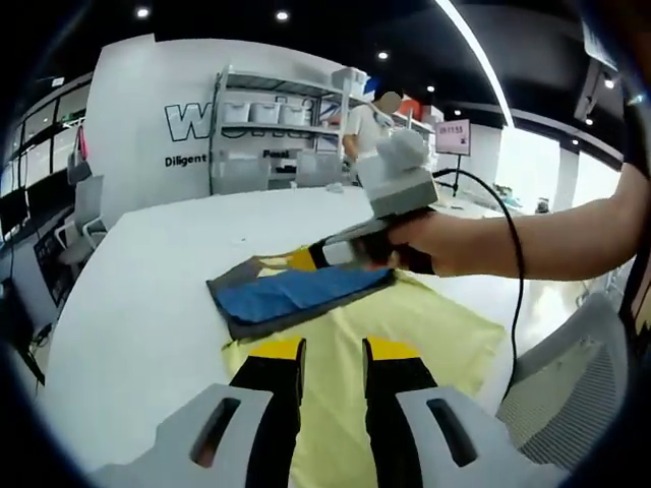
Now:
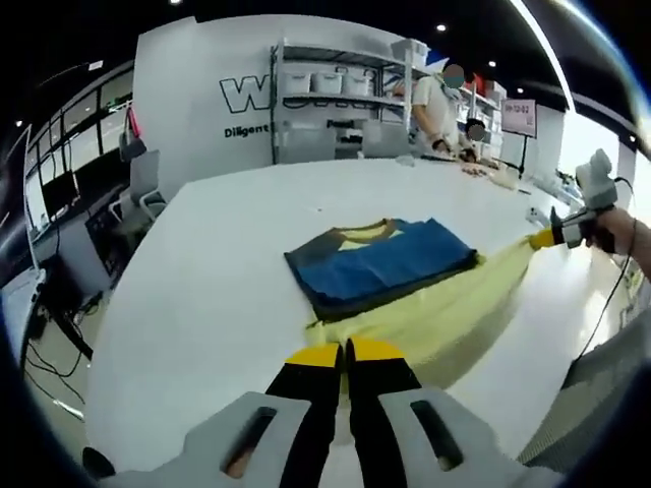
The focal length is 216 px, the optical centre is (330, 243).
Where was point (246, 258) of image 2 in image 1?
[173, 287]
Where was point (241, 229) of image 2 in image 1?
[170, 259]
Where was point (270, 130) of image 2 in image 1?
[207, 160]
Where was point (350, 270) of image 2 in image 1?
[265, 295]
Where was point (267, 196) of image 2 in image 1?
[196, 227]
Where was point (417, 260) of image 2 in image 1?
[333, 282]
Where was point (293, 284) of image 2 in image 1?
[213, 309]
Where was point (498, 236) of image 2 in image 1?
hidden
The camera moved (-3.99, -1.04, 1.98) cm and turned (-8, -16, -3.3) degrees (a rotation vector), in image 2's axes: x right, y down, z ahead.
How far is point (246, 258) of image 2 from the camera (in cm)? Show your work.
In image 1: (173, 287)
Lens distortion: too large to triangulate
Estimated depth ≈ 35.2 cm
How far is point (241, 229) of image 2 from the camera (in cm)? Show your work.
In image 1: (170, 259)
Lens distortion: too large to triangulate
Estimated depth ≈ 44.1 cm
